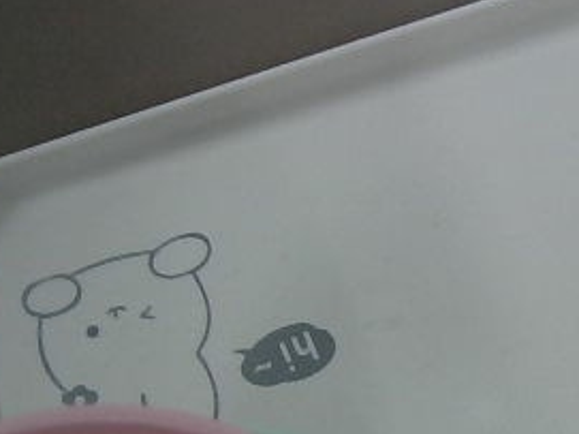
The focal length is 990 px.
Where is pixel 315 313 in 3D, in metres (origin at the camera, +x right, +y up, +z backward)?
(0.007, -0.028, -0.286)

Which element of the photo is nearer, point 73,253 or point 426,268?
point 426,268

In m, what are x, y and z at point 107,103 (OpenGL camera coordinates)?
(-0.055, 0.034, -0.318)

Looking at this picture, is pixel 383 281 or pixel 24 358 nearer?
pixel 383 281

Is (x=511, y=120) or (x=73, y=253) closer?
(x=511, y=120)

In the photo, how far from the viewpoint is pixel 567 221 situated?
27.3 cm

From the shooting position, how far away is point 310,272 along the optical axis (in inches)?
11.37

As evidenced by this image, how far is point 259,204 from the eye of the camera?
0.297 meters

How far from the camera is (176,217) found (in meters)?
0.303

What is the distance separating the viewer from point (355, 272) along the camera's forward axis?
0.937 feet

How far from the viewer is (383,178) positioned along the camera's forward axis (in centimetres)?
28.9

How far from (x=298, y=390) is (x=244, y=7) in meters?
0.119

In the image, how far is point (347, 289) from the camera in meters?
0.285

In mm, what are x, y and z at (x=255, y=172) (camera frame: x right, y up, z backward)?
(-10, 13, -300)

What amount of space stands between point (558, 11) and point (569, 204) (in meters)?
0.057

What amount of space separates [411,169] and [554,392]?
0.076 metres

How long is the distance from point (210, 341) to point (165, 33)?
0.097 m

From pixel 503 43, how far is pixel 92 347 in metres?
0.150

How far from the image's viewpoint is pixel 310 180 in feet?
0.967

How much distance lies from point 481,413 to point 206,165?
110 mm

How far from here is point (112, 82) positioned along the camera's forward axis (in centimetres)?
31.9
